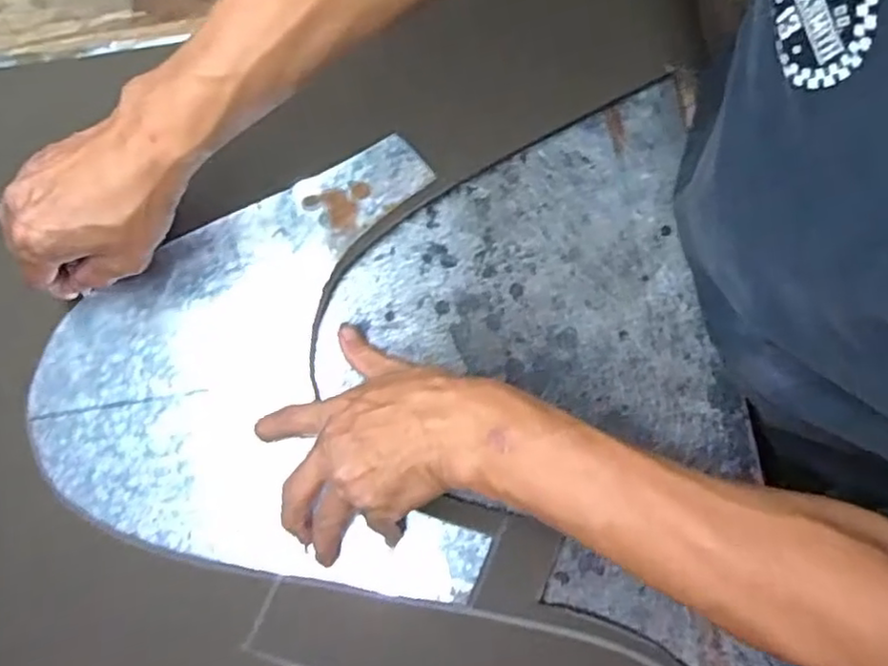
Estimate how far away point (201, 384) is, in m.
0.426
